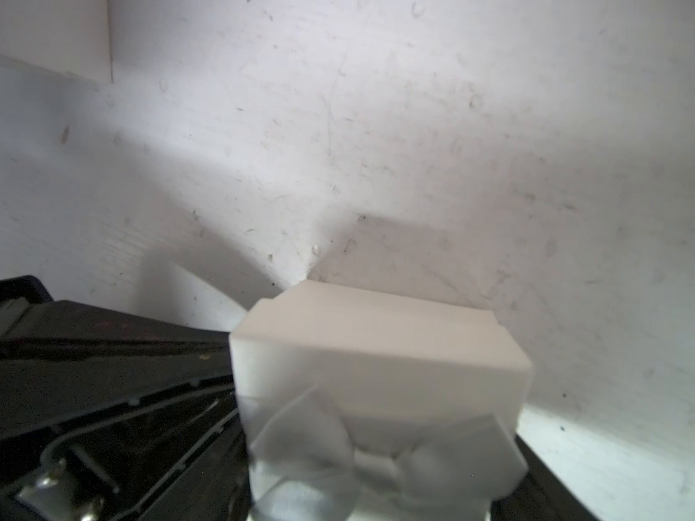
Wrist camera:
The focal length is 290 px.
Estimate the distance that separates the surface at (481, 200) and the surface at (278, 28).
8.4 cm
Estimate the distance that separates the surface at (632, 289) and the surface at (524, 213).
3.9 cm
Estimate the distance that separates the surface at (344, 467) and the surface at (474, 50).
11.0 cm
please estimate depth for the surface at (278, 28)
9.7 cm
